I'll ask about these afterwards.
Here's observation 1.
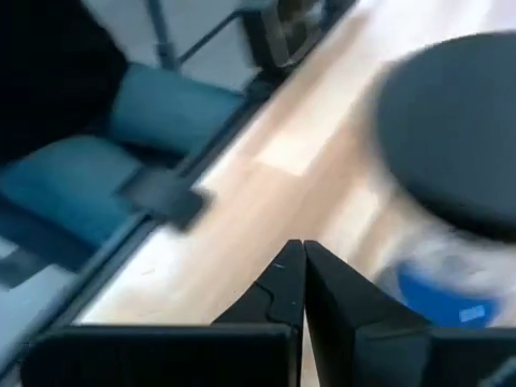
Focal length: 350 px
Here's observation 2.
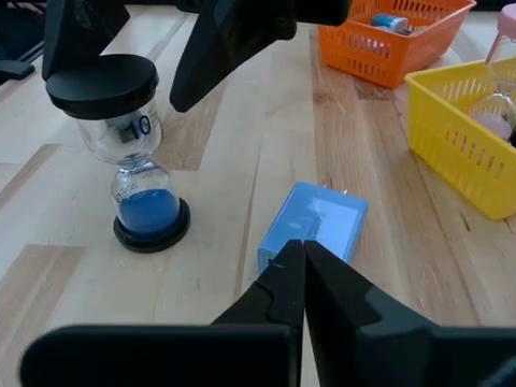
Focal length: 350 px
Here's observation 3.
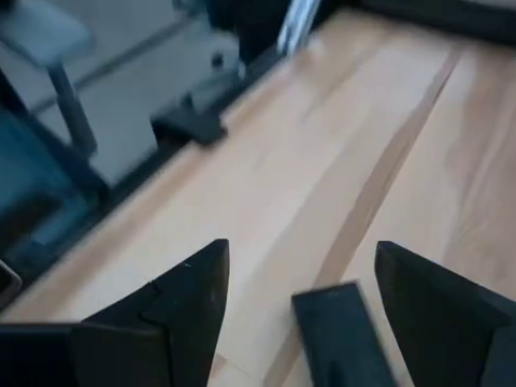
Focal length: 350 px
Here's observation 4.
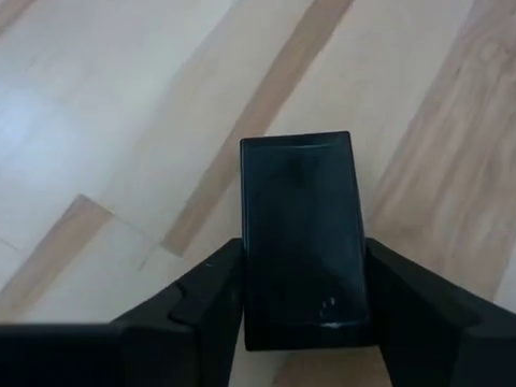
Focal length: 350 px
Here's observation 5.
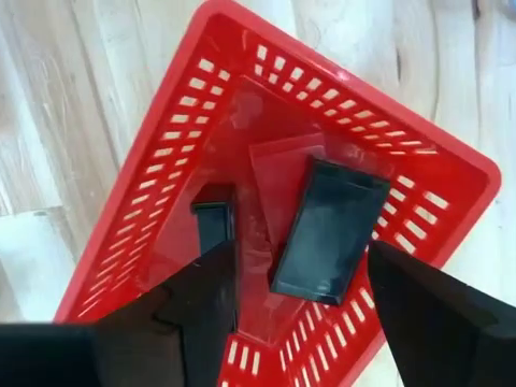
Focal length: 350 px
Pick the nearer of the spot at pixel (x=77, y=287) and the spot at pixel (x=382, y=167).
the spot at pixel (x=77, y=287)
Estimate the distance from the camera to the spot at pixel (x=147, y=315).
0.061 metres
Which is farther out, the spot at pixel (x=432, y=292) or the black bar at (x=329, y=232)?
the black bar at (x=329, y=232)
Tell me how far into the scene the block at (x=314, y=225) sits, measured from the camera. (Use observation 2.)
0.184 metres
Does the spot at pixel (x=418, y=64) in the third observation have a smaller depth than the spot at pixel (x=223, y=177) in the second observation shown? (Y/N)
N
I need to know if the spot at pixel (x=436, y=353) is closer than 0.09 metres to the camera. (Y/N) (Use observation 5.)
Y
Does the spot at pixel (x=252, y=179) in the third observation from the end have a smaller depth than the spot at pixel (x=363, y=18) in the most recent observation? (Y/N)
N
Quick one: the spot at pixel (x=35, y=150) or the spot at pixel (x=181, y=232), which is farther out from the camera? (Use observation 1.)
the spot at pixel (x=35, y=150)
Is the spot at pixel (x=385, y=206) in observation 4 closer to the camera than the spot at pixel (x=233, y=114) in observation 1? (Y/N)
Y
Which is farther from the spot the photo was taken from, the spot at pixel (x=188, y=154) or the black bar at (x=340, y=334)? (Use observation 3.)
the spot at pixel (x=188, y=154)
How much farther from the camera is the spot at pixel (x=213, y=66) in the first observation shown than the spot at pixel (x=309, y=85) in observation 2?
1.508 metres
